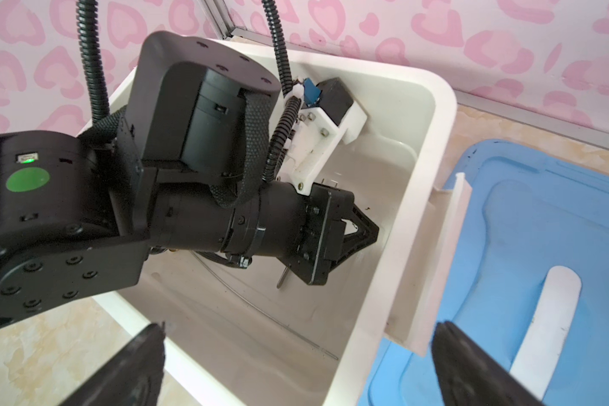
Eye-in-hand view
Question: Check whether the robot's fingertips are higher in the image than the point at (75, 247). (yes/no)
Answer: No

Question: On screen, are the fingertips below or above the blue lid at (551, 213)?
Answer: Below

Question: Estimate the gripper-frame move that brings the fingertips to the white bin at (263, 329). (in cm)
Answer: Left by 3.5 centimeters / down by 20.1 centimeters / forward by 15.2 centimeters

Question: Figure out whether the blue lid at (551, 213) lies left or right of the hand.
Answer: Right

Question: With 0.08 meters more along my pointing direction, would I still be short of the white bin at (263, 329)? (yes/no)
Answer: Yes

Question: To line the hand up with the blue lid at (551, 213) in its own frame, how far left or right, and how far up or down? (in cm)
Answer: Right by 25.6 centimeters / down by 7.4 centimeters

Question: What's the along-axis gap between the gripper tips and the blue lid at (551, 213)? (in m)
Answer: 0.175 meters

